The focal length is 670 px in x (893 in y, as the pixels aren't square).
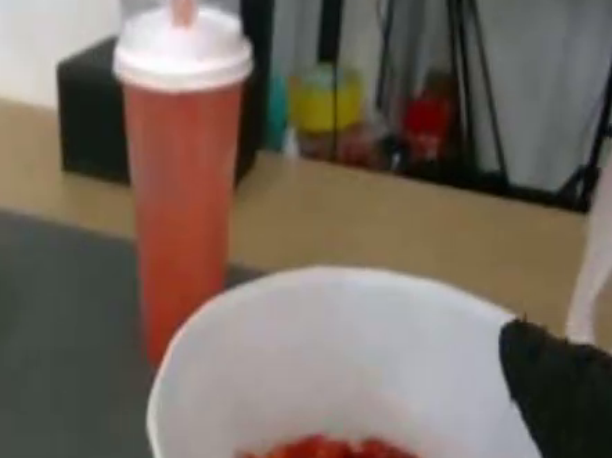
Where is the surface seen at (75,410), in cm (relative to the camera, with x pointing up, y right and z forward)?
(-9.6, -16.3, 45.5)

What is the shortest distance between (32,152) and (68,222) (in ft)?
0.557

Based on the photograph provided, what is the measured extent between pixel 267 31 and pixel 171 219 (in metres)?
0.556

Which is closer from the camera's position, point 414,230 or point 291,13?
point 414,230

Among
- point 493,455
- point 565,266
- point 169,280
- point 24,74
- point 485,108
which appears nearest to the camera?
point 493,455

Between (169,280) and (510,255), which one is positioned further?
(510,255)

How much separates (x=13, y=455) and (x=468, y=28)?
9.005ft

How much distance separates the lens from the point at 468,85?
9.185 ft

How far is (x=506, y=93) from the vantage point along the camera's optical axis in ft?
9.896

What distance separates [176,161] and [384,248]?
0.315m

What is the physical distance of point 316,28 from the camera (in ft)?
4.890

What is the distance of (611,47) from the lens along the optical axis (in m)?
2.871

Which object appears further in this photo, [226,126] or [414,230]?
[414,230]

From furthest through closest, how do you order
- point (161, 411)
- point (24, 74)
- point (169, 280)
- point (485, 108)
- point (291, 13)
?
point (485, 108)
point (291, 13)
point (24, 74)
point (169, 280)
point (161, 411)

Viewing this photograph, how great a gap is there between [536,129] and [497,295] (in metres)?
2.510

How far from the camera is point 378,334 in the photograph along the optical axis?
441 millimetres

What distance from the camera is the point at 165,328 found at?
0.480 meters

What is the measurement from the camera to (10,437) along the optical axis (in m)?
0.427

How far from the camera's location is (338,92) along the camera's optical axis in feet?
3.537

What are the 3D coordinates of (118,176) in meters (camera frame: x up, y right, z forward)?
(0.045, -0.210, 0.746)

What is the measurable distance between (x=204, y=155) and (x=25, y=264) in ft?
0.846

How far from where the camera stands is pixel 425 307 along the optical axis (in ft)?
1.428

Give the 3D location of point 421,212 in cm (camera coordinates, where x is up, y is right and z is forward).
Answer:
(1.1, 12.0, 76.9)
